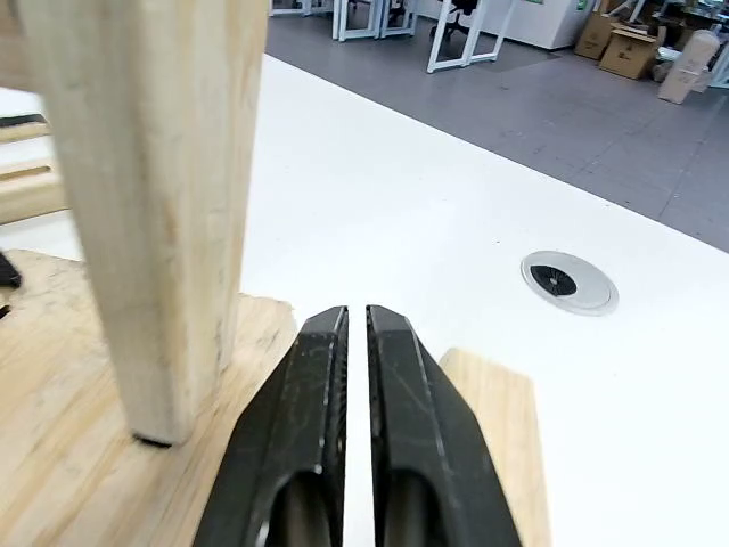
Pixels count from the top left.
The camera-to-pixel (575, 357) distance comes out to 19.0 centimetres.
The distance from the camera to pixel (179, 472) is 10.5 centimetres.
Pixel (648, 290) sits 23.7 centimetres from the camera.
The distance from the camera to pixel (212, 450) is 11.1 centimetres.
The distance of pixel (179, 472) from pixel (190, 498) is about 0.8 centimetres.
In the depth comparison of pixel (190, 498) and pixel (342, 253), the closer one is pixel (190, 498).
